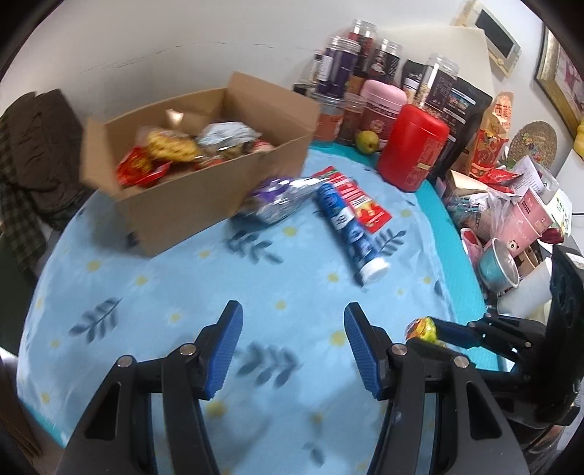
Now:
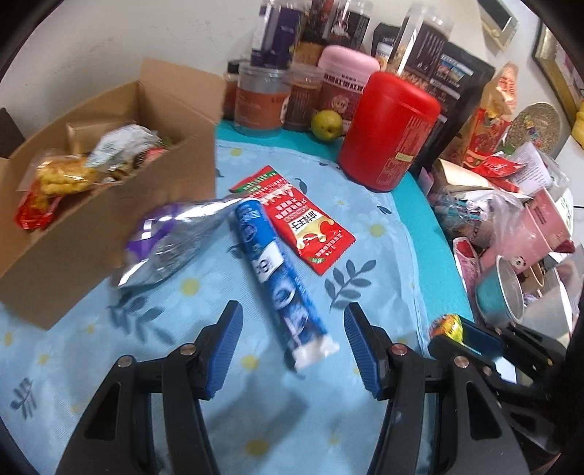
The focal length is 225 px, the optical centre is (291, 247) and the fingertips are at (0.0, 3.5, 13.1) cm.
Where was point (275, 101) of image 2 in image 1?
[333, 121]
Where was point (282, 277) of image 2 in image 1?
[354, 224]
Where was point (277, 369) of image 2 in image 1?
[350, 283]
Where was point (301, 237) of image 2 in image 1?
[359, 210]
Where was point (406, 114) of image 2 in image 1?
[425, 136]
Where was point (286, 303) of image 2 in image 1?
[357, 238]
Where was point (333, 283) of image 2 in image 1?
[380, 239]
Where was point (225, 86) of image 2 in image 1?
[320, 109]
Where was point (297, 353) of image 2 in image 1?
[364, 270]
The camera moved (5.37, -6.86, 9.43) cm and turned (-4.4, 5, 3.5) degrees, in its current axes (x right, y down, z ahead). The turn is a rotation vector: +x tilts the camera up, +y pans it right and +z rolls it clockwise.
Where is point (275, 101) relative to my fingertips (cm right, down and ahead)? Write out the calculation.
In image 1: (333, 121)
Lens distortion: too large to triangulate
Estimated depth: about 26.1 cm
Right of the camera: about -2.2 cm
Down from the camera: about -20.0 cm
From the fingertips = (right, down, depth) - fingertips = (-2.2, -20.0, 26.1) - (0.0, 3.5, 13.1) = (-2.2, -23.5, 13.0) cm
Is that point where the fingertips would close? no
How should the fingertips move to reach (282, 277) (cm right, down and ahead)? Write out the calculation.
In image 1: (354, 224)
Lens distortion: small
Corrected for the turn = (354, 224) rotated by (4.4, -5, -3.5) degrees = (332, 204)
Disparity in y = 204 - 277 = -73 px
Pixels from centre = 204 - 247 = -43 px
Depth = (focal length * move down - pixels from centre * move ahead) / disparity = (225 * (-6.86) - (-43) * 9.43) / (-73) = (-1543.5 - (-405.49)) / (-73) = -1138.01 / (-73) = 15.6 cm
Right of the camera = (x - centre x) * depth / focal length = (282 - 291) * 15.6 / 225 = -0.6 cm
Down from the camera = (y - centre y) * depth / focal length = (277 - 247) * 15.6 / 225 = 2.1 cm
From the fingertips = (right, down, depth) - fingertips = (-0.6, 2.1, 15.6) - (0.0, 3.5, 13.1) = (-0.6, -1.4, 2.5) cm
Is that point where the fingertips would close? no
